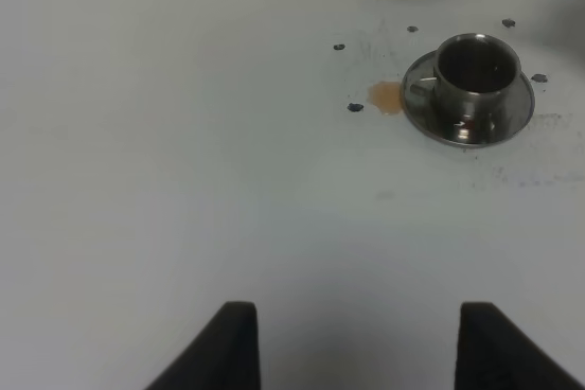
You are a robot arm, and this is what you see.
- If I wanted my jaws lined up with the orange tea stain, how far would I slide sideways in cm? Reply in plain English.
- About 2.8 cm right, I think.
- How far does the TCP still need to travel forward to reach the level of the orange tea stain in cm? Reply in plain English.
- 34.4 cm.
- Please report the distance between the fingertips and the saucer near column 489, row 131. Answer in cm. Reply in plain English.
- About 32.8 cm straight-line.
